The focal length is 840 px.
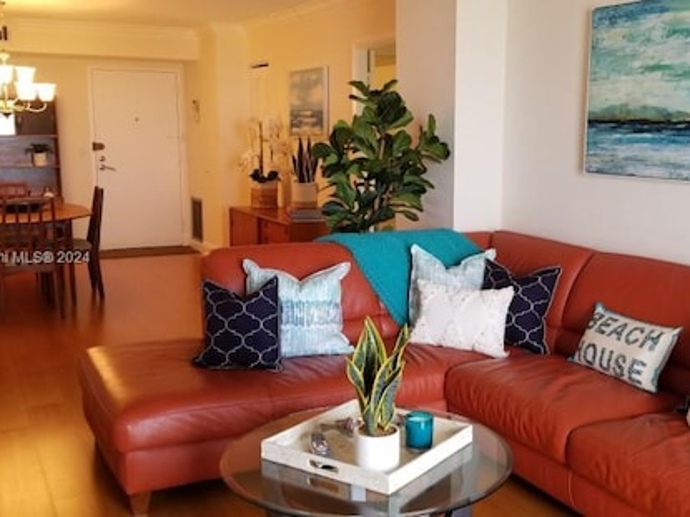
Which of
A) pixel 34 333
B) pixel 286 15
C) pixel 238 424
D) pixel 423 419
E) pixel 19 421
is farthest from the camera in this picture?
pixel 286 15

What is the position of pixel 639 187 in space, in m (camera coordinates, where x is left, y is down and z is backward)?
(-1.26, -0.31, -3.49)

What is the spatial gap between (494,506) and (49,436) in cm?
191

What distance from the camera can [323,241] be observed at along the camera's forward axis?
3816 mm

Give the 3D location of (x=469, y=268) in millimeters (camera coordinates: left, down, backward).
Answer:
(-551, 44, -3667)

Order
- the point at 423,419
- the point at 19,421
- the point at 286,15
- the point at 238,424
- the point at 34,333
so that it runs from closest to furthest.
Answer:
the point at 423,419
the point at 238,424
the point at 19,421
the point at 34,333
the point at 286,15

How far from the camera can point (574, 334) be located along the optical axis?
3.37m

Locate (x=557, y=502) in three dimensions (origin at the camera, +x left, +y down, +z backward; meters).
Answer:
(-0.75, 0.86, -2.89)

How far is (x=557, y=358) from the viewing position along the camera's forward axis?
327 cm

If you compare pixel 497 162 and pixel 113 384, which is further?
pixel 497 162

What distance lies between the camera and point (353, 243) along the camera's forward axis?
3.77 m

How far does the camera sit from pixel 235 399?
287 cm

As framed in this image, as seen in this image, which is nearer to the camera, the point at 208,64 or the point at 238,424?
the point at 238,424

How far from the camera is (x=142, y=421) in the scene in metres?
2.76

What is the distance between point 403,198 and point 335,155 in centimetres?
41

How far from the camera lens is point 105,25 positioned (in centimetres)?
790

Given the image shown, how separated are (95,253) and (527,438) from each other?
14.4ft

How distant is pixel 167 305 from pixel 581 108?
3.58 metres

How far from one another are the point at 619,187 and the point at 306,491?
87.0 inches

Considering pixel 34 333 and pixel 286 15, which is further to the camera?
pixel 286 15

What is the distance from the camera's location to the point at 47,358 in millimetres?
4861

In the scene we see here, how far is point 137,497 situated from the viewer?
2.84 meters

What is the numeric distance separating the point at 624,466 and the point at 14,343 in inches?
157
